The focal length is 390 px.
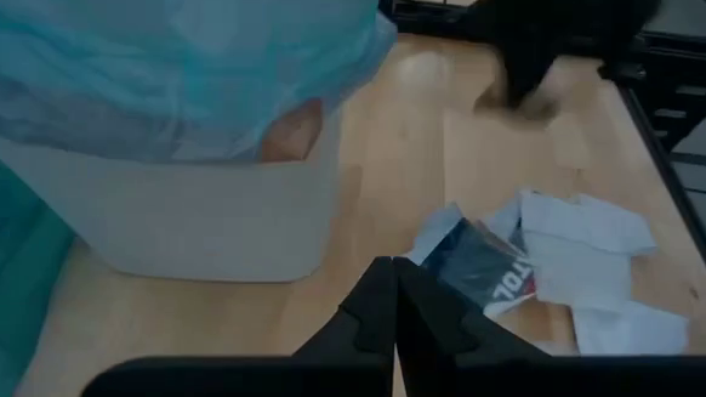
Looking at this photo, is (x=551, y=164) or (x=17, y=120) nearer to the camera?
(x=17, y=120)

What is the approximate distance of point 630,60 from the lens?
0.56 meters

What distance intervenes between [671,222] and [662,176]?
0.07m

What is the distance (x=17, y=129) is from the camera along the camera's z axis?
6.78 inches

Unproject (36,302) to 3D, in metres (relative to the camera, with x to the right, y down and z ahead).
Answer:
(-0.234, 0.078, 0.292)

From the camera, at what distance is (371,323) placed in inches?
2.62

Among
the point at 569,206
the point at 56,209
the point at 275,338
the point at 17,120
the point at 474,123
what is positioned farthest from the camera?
the point at 474,123

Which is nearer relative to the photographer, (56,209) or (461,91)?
(56,209)

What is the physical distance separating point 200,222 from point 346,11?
0.527ft

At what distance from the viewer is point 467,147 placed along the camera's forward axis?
1.432 ft

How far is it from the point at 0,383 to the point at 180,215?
16.4cm

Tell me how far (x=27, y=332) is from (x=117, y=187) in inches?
5.85

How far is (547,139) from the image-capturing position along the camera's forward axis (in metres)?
0.45

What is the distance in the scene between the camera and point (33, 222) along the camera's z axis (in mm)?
313

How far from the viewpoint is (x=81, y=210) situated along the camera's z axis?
250 mm

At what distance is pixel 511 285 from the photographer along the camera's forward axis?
31.6cm

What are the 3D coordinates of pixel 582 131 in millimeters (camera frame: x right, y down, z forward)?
(278, -81, 467)

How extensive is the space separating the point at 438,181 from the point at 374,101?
143mm

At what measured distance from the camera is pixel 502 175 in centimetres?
41.1

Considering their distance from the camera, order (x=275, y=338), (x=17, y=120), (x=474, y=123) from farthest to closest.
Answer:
(x=474, y=123), (x=275, y=338), (x=17, y=120)

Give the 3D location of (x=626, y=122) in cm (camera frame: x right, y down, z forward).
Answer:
(34.6, -9.6, 48.5)

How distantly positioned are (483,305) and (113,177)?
10.68 inches

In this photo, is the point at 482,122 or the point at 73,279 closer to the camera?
the point at 73,279
